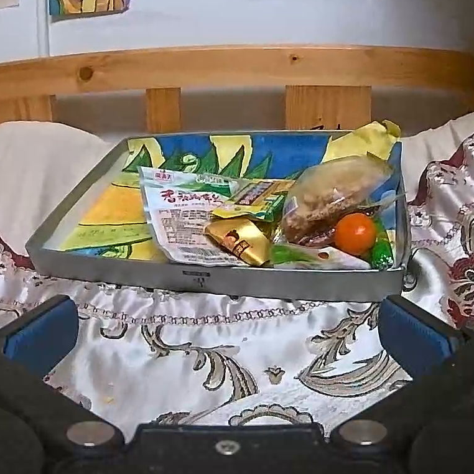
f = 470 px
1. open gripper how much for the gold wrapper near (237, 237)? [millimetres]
33 mm
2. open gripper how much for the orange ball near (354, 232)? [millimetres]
32 mm
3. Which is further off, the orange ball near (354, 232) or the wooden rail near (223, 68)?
the wooden rail
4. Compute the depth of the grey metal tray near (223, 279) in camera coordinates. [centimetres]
36.5 cm
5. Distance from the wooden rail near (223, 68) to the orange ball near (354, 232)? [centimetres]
33.1 cm
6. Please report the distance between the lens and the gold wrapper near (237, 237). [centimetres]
37.0 cm
